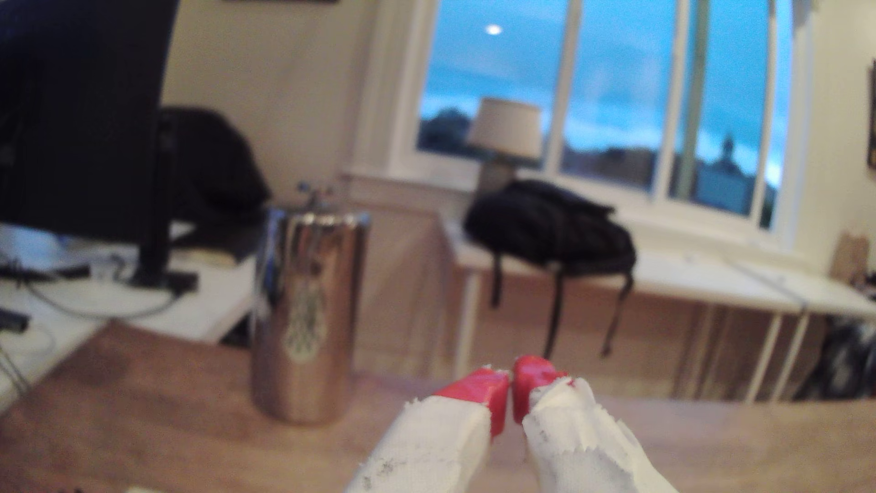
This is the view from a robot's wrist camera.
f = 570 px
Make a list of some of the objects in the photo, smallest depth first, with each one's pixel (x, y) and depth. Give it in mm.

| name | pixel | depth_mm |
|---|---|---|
| shiny metal canister | [309, 272] | 398 |
| black computer monitor | [84, 151] | 546 |
| white desk | [224, 295] | 695 |
| table lamp | [510, 129] | 1369 |
| white desk | [711, 281] | 1390 |
| white desk | [816, 294] | 1458 |
| window | [679, 107] | 1736 |
| brown paper bag | [849, 266] | 1835 |

